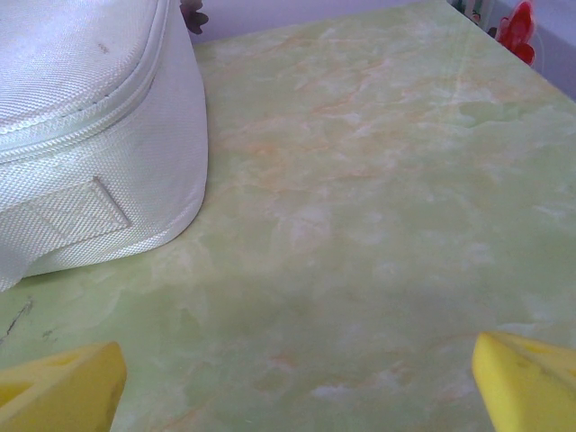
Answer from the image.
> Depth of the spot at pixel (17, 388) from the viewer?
approximately 0.071 meters
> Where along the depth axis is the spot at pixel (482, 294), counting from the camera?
approximately 0.162 meters
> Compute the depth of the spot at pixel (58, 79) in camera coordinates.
approximately 0.139 meters
